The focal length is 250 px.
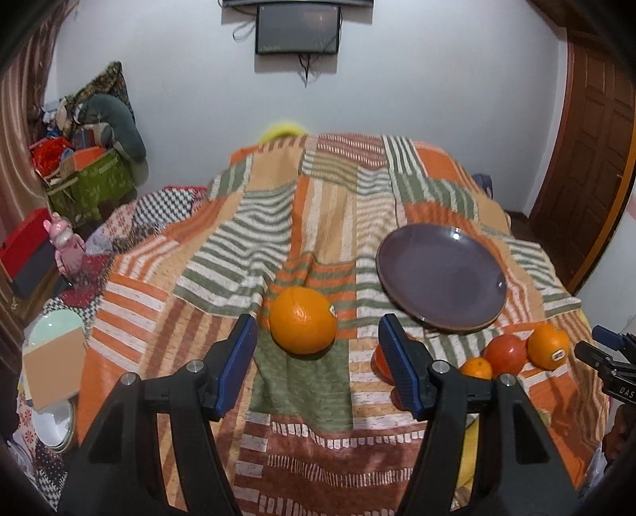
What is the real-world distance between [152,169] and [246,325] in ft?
5.17

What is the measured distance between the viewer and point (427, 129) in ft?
3.98

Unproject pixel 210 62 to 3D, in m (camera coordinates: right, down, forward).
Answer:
(-0.553, -0.986, 0.857)

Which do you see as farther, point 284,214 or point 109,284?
point 284,214

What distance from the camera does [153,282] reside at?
8.91 inches

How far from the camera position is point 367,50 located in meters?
0.90

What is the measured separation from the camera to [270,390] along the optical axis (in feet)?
0.54

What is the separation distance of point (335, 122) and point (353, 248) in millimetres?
1089

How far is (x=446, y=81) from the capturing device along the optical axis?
1000 mm

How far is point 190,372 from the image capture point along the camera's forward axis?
2.55 inches

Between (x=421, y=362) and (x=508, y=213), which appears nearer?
(x=421, y=362)

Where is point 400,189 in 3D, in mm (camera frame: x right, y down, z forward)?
(169, -138, 478)

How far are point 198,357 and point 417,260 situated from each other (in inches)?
11.56

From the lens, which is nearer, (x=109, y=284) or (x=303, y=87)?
(x=109, y=284)

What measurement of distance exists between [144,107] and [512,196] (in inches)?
107.96

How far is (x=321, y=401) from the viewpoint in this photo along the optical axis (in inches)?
7.14

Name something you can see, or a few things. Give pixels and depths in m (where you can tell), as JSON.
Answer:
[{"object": "purple plate", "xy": [441, 276], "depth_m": 0.303}, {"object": "wall screen", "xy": [298, 29]}, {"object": "large orange", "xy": [303, 320], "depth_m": 0.206}, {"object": "pink toy", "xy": [66, 247]}, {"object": "blanket", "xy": [278, 246], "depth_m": 0.353}]

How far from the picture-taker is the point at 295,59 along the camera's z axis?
36.32 inches
